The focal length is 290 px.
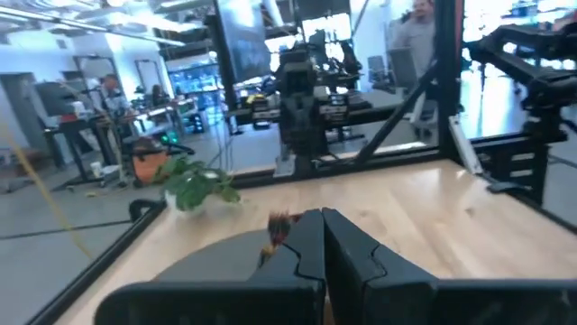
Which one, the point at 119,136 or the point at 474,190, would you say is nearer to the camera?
the point at 474,190

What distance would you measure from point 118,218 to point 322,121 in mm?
2383

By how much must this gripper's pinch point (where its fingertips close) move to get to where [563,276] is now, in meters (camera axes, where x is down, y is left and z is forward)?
(0.106, -0.298, 0.217)

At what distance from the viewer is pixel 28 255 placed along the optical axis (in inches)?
79.79

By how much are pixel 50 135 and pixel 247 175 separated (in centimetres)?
349.9

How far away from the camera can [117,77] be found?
3.716 metres

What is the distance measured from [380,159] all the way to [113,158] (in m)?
3.566

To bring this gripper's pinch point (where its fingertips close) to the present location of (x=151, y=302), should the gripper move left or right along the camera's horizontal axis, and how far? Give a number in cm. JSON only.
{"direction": "left", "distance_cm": 2.7}

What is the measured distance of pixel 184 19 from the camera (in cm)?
396.3

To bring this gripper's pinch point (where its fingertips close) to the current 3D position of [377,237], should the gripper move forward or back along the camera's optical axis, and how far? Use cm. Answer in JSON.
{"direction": "forward", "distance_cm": 34.3}

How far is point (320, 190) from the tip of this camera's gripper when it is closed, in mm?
559

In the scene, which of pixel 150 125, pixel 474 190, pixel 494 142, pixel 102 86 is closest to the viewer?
pixel 474 190

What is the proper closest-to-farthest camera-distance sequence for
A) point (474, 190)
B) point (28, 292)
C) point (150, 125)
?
point (474, 190)
point (28, 292)
point (150, 125)

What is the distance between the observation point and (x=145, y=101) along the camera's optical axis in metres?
3.958

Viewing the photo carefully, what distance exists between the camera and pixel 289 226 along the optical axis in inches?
15.65

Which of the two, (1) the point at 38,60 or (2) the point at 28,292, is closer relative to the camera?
(2) the point at 28,292

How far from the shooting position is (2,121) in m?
3.101

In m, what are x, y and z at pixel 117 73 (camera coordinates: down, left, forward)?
(-1.194, 2.256, 3.765)

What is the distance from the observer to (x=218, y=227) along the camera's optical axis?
570 millimetres

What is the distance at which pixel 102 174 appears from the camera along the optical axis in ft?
10.653

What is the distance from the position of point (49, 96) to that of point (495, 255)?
402.2 centimetres

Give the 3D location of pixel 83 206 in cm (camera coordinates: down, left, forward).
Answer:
(39.3, 199.9, 278.2)

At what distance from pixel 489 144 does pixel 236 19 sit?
980 mm

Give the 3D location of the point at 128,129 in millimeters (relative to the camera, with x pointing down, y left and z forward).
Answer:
(-433, 1966, 3508)

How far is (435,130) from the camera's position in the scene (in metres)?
0.727

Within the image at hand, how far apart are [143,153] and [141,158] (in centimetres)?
5.3

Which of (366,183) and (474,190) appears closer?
(474,190)
